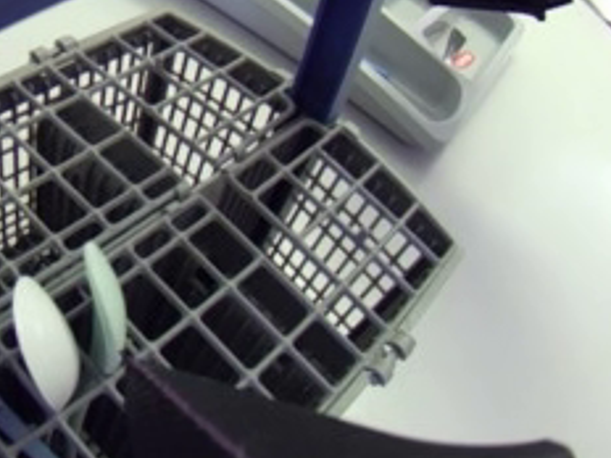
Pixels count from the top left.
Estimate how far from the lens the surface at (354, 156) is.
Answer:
The surface at (354, 156) sits about 21.0cm away.
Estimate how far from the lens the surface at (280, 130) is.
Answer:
The surface at (280, 130) sits about 19.8cm away.
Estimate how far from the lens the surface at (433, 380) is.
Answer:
The surface at (433, 380) sits about 31.8cm away.
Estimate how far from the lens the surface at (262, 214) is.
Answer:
The surface at (262, 214) sits about 17.9cm away.
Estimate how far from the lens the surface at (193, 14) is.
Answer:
The surface at (193, 14) sits about 43.1cm away.
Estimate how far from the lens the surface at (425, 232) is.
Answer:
The surface at (425, 232) sits about 20.3cm away.
